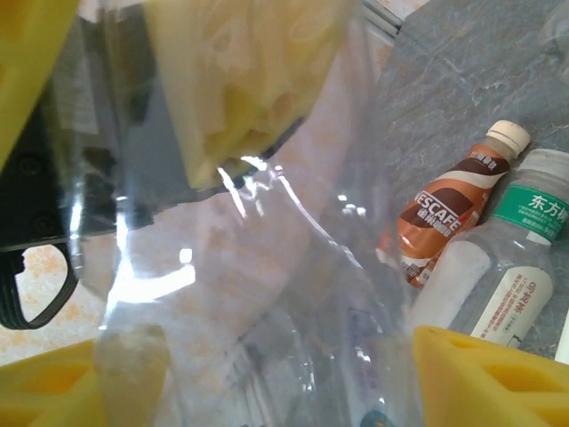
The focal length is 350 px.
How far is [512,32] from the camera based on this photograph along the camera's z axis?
377 millimetres

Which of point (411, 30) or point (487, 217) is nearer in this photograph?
point (487, 217)

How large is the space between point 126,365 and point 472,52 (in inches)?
19.48

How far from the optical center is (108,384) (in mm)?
65

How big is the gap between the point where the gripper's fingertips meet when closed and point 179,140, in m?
0.065

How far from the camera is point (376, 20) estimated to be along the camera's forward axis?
0.692m

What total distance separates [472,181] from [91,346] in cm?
30.4

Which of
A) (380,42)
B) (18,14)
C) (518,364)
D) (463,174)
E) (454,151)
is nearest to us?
(18,14)

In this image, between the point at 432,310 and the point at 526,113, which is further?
the point at 526,113

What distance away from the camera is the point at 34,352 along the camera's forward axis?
524 millimetres

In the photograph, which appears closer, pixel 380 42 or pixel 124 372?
pixel 124 372

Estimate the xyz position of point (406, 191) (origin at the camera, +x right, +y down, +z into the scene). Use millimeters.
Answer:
(149, -24, 435)

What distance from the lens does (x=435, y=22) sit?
0.539m

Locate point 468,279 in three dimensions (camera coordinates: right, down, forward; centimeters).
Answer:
(12.4, 4.7, 23.7)

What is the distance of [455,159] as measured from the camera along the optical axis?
0.378m

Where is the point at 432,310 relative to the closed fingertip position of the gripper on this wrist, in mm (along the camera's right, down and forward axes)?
(104, 37, 157)

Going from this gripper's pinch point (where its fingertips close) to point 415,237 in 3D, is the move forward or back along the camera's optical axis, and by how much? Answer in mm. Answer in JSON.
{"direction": "forward", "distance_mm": 211}

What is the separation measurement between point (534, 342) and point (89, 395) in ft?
0.906

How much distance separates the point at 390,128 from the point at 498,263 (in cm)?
34.5

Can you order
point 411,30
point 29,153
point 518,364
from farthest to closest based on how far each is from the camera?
1. point 411,30
2. point 29,153
3. point 518,364

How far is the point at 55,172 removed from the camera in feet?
0.317

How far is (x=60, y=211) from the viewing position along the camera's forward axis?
0.097 metres

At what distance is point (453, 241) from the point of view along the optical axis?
263 mm

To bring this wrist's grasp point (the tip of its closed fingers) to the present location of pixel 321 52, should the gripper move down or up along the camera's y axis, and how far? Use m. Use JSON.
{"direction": "up", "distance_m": 0.071}

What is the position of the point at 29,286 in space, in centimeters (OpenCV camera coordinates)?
(-39.2, 11.4, 52.2)

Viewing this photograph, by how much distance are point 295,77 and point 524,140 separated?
0.292 meters
